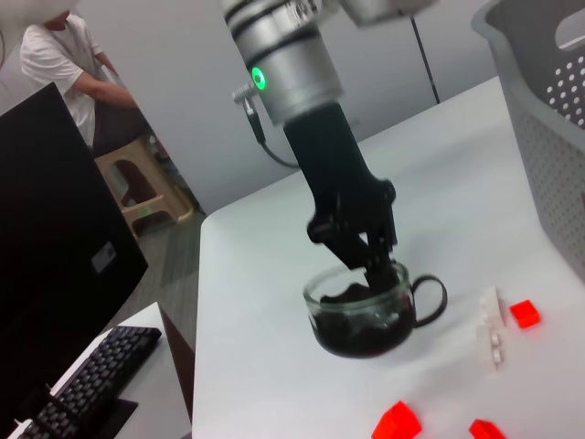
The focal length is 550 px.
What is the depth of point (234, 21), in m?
0.370
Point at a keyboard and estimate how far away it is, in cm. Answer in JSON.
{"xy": [121, 354], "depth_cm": 90.6}
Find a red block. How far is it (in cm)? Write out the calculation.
Pixel: (525, 313)
Endpoints: (520, 302), (531, 325)
Apparent span = sqrt((531 - 520)^2 + (325 - 302)^2) = 25 px
Actual span: about 1.8 cm
Distance from the camera = focal length * actual span / apparent span = 550 * 1.8 / 25 = 39.6 cm
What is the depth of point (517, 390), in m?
0.370
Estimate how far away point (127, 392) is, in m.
0.870
